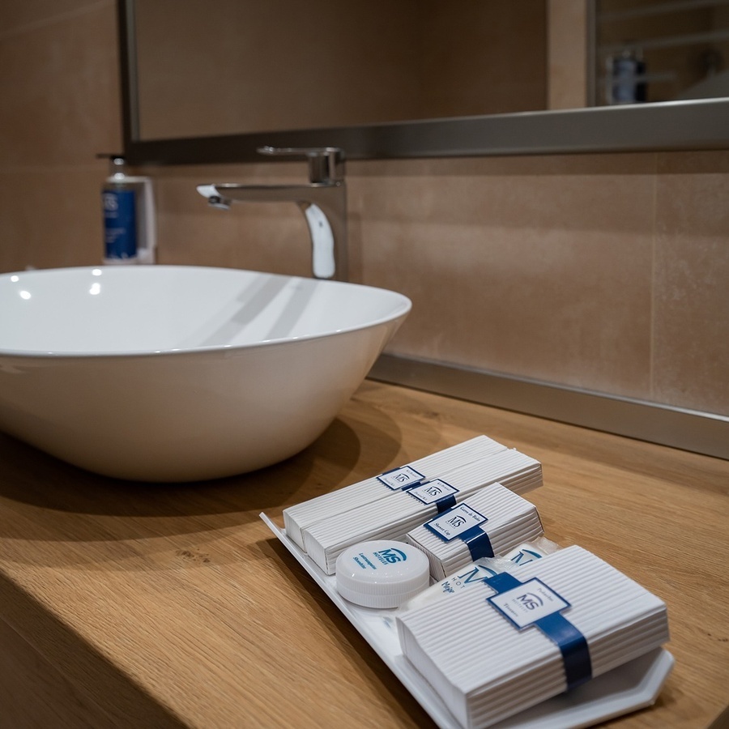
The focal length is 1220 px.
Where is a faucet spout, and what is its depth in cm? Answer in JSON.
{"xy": [311, 204], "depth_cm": 127.4}
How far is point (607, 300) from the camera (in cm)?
111.7
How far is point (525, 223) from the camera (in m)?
1.164
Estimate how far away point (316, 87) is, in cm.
141.5
